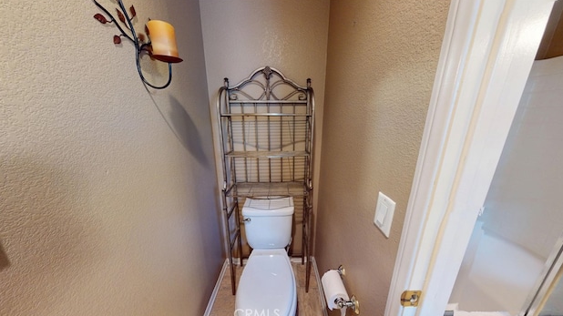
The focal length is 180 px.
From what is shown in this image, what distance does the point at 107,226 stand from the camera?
0.58 meters

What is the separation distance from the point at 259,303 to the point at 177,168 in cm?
88

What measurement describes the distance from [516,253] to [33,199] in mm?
2579

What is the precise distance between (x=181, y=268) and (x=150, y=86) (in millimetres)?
936

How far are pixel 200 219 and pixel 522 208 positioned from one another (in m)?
2.35

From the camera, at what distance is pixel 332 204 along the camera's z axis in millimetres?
1120

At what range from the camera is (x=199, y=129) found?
48.3 inches

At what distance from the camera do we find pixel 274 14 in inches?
47.2

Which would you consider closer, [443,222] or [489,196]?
[443,222]

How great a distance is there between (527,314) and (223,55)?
209cm

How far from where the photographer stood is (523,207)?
131 centimetres

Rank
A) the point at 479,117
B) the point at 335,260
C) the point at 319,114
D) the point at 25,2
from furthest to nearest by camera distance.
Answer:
1. the point at 319,114
2. the point at 335,260
3. the point at 25,2
4. the point at 479,117

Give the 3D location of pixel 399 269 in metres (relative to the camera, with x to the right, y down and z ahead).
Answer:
(0.32, 0.30, 0.48)

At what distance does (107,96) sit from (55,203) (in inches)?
13.1

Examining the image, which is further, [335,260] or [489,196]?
[489,196]

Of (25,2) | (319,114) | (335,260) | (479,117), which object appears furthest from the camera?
(319,114)

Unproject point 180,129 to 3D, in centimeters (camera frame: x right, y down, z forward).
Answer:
(-55, -15, 100)

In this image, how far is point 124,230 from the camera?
64 cm

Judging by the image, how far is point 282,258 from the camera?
4.39ft

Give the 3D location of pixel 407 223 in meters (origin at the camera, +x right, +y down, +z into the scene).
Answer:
(0.32, 0.17, 0.45)

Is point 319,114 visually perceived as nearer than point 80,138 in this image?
No

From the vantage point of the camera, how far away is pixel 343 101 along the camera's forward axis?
926mm

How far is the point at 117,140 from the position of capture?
62cm
